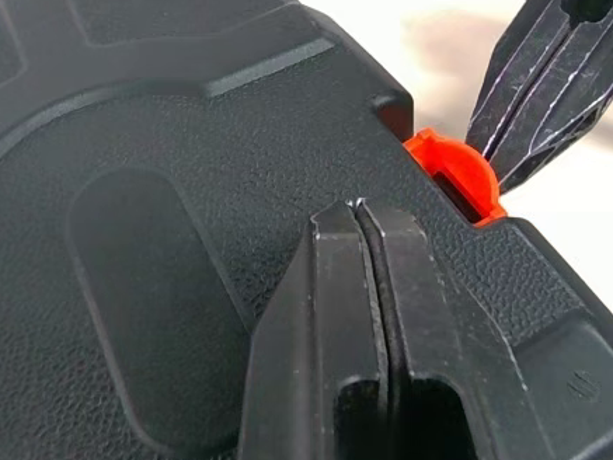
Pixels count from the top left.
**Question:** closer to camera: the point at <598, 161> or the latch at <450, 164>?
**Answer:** latch at <450, 164>

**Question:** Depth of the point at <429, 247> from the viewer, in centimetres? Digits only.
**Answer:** 8.0

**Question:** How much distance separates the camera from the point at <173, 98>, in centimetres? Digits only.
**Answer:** 12.8

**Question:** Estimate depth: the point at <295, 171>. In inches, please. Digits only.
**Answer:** 4.5

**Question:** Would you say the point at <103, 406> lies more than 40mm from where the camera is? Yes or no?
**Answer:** Yes.

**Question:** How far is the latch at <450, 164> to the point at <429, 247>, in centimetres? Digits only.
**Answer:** 4.1

